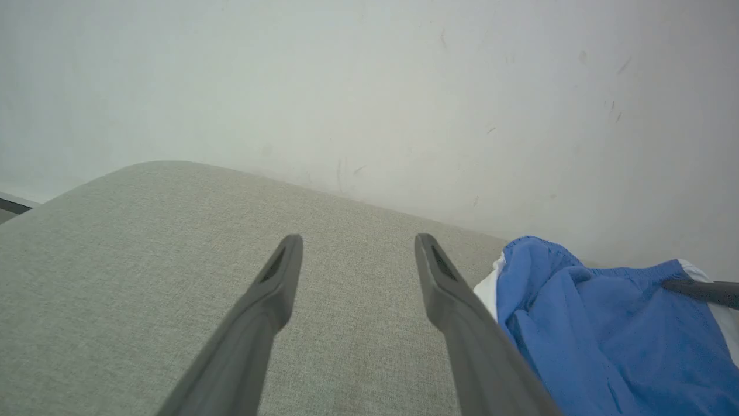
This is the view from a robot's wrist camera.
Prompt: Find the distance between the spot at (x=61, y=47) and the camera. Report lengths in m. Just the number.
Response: 0.484

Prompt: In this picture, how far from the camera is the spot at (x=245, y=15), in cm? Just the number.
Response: 43.2

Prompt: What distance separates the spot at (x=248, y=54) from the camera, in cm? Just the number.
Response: 46.1

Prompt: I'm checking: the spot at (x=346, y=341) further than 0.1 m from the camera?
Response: Yes.

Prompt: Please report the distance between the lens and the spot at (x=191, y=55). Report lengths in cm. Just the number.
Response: 47.2

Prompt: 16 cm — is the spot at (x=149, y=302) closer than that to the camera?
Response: No.

